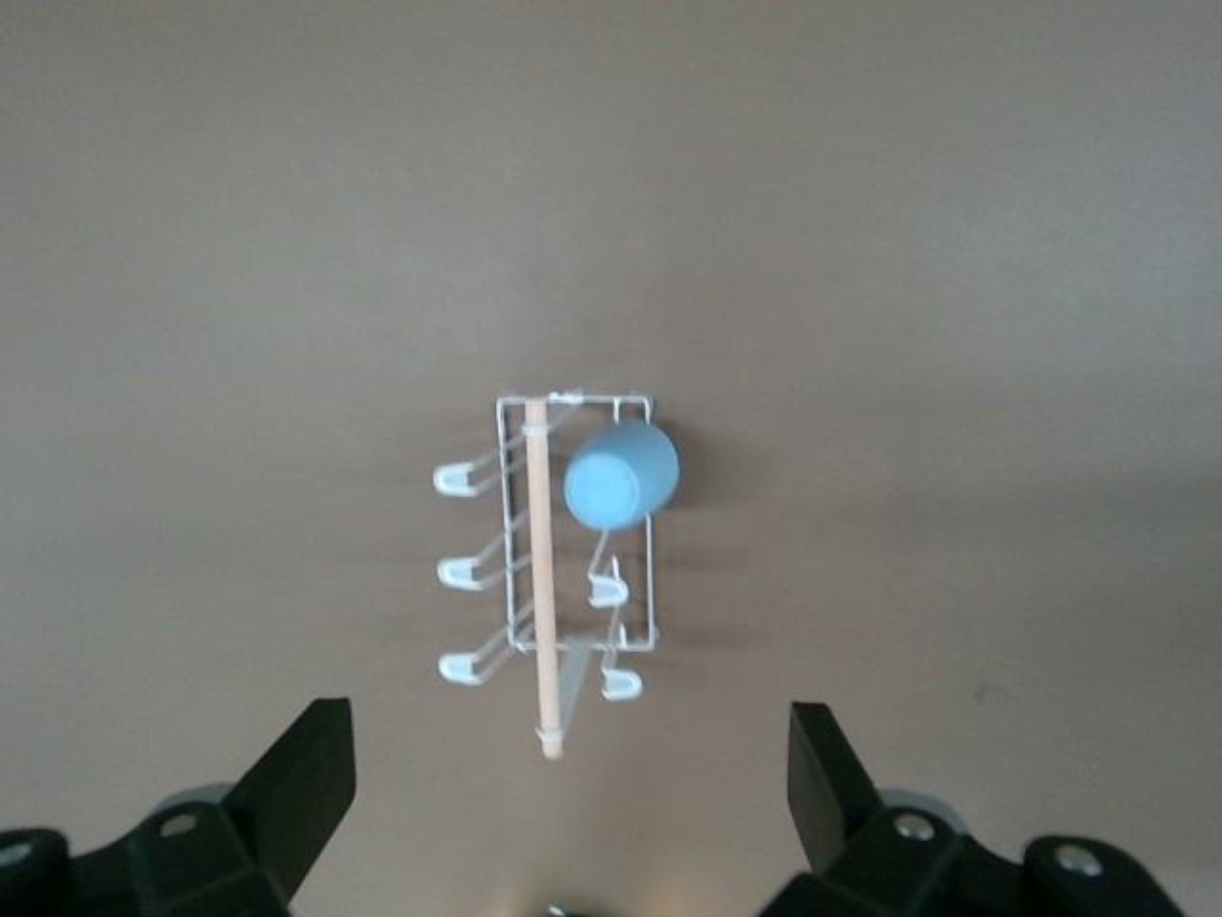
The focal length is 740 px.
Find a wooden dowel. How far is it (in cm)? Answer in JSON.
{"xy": [537, 409], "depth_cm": 47.9}
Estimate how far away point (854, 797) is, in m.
0.117
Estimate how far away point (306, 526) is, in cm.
69.4
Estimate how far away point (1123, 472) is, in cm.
61.4
